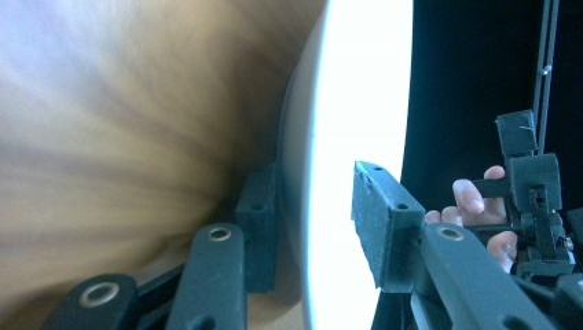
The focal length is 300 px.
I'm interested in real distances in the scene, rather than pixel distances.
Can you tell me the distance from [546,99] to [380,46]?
1.007 m

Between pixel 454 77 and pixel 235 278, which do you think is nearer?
pixel 235 278

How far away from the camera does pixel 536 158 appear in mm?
191

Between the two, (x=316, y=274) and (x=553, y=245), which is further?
(x=553, y=245)

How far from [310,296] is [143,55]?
0.066 m

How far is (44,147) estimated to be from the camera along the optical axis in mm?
48

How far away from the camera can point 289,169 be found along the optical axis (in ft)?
0.270

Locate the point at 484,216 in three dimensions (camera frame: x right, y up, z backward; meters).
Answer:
(0.174, -0.047, -0.264)

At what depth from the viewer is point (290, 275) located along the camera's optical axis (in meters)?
0.127

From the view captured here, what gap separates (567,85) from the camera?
2.924 feet

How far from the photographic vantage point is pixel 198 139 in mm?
79

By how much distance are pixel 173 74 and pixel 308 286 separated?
0.060 m

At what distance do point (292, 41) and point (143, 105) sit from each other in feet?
0.260

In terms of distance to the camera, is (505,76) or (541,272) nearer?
(541,272)

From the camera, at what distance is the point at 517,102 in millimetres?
899

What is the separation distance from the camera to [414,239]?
0.072 metres

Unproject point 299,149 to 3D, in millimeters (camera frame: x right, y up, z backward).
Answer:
(2, 4, -75)

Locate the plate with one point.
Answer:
(358, 103)
